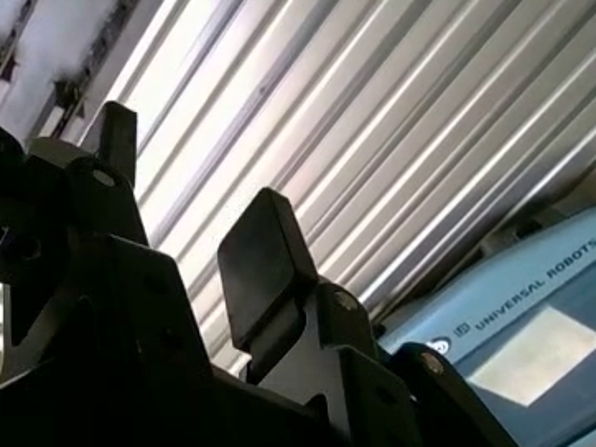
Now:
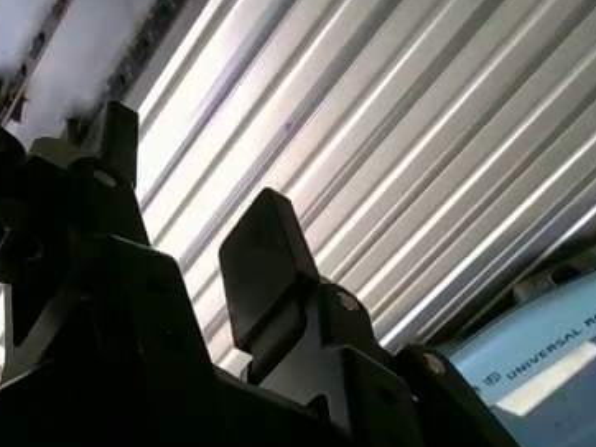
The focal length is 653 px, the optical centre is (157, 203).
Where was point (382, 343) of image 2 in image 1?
[359, 300]
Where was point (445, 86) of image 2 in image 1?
[407, 49]
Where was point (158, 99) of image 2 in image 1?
[139, 63]
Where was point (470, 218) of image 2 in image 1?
[437, 177]
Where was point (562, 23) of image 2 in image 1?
out of view
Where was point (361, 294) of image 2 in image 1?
[337, 251]
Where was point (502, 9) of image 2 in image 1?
out of view
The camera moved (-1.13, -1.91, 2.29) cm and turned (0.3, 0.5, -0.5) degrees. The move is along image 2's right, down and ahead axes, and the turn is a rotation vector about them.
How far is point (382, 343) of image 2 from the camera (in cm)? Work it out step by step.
In image 1: (359, 300)
Lens distortion: small
With the camera's turn undone = (359, 300) rotated by (-0.3, -0.5, 0.5) degrees = (352, 305)
Shift in y = 305 − 343 = -38 px
Pixels from centre = 305 − 203 = 102 px
Depth = (focal length × move down − pixels from centre × move ahead) / shift = (653 × (-1.91) − 102 × 2.29) / (-38) = (-1247.23 − 233.58) / (-38) = -1480.81 / (-38) = 39.0 cm
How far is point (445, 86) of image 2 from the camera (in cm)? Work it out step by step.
In image 1: (407, 49)
Lens distortion: small
With the camera's turn undone = (407, 49) rotated by (-0.3, -0.5, 0.5) degrees = (402, 55)
Shift in x = 402 − 445 = -43 px
Pixels from centre = 402 − 157 = 245 px
Depth = (focal length × move right − pixels from centre × move ahead) / shift = (653 × (-1.13) − 245 × 2.29) / (-43) = (-737.89 − 561.05) / (-43) = -1298.94 / (-43) = 30.2 cm
